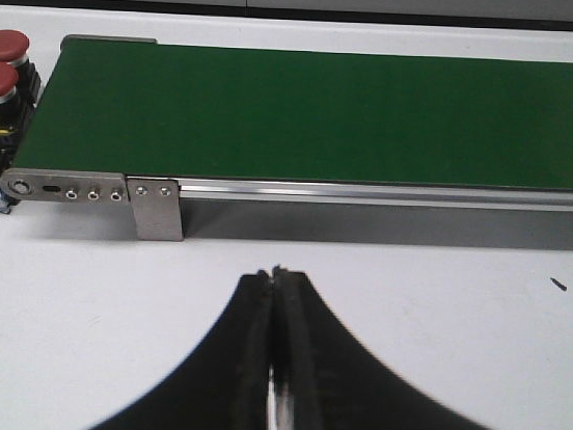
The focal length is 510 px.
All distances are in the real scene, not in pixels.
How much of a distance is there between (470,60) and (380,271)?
0.684 ft

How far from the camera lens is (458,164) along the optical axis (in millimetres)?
367

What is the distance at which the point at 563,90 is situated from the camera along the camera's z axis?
43.4 centimetres

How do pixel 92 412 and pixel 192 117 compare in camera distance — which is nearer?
pixel 92 412

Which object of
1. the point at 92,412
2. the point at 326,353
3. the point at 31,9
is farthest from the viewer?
the point at 31,9

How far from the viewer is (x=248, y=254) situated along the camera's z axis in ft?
1.272

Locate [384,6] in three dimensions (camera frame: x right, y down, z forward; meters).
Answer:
(0.116, -0.246, 0.597)

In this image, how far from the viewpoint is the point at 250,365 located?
0.080 metres

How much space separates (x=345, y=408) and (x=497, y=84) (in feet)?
1.390

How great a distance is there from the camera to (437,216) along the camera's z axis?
16.88 inches

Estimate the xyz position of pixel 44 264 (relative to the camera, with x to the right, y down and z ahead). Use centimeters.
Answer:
(-17.5, 3.5, 36.7)

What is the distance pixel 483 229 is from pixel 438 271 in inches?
2.47

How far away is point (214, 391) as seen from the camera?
0.071 m

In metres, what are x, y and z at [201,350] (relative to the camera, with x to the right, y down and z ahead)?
(-0.014, 0.022, 0.085)

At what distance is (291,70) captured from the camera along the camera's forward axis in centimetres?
42.0

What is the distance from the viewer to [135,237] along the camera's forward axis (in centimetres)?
38.7

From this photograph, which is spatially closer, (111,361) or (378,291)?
(111,361)

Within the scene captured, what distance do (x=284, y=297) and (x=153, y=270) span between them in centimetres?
28.3

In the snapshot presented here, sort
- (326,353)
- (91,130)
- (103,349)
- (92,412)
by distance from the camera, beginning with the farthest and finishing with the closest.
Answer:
(91,130), (103,349), (92,412), (326,353)

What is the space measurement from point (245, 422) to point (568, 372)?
0.358 metres

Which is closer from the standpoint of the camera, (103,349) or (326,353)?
(326,353)

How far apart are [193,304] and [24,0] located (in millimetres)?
440

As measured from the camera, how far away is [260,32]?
0.570 metres
